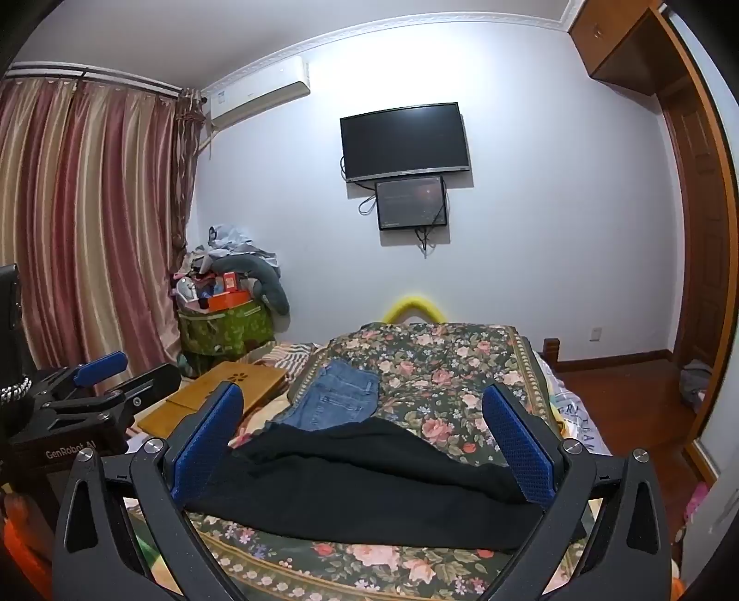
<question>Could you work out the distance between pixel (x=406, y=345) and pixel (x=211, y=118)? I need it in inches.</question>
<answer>88.7</answer>
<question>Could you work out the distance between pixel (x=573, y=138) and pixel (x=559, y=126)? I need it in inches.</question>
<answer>4.8</answer>
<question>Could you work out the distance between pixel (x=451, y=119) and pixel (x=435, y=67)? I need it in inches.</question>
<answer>17.8</answer>
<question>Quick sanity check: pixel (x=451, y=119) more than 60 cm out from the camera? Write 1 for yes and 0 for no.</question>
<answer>1</answer>
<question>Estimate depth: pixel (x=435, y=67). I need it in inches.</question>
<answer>51.5</answer>
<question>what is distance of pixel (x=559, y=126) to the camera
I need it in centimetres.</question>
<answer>119.4</answer>
